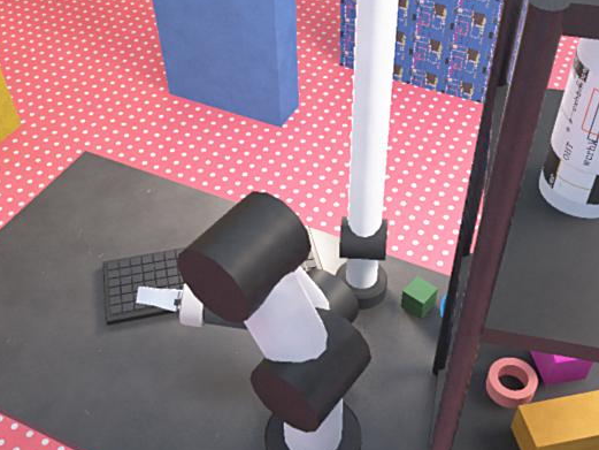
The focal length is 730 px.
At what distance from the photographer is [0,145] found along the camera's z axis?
254.9 centimetres

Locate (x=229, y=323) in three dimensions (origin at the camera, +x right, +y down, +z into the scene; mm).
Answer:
(-99, 140, 1033)

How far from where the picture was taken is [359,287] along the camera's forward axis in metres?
1.157

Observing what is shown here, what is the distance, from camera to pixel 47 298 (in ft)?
3.960

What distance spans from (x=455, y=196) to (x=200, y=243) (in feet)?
5.491

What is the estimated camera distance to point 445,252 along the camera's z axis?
7.050 ft

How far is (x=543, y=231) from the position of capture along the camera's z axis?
22.66 inches

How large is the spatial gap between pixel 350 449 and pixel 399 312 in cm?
27.3

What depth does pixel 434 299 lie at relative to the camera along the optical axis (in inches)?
45.66

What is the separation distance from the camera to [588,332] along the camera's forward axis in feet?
1.661

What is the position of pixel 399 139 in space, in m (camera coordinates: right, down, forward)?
(0.346, -0.294, 2.523)

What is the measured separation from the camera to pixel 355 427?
38.86 inches

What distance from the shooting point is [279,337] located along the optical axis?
80.7 centimetres

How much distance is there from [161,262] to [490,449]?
2.257ft

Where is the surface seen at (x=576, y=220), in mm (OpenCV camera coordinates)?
(224, -4, 584)
